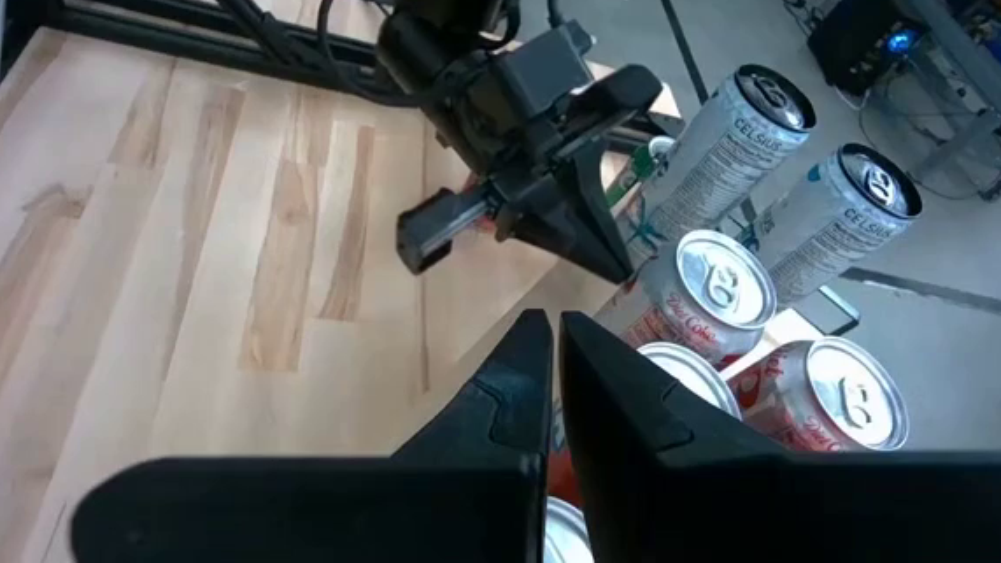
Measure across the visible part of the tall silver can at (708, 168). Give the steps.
Real size ≈ 5.3 cm
Edges: (679, 139), (741, 201)
Size in the image = √((741 − 679)² + (201 − 139)²) = 88 px
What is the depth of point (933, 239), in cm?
251.0
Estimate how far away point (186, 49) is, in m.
0.571
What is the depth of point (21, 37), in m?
0.509
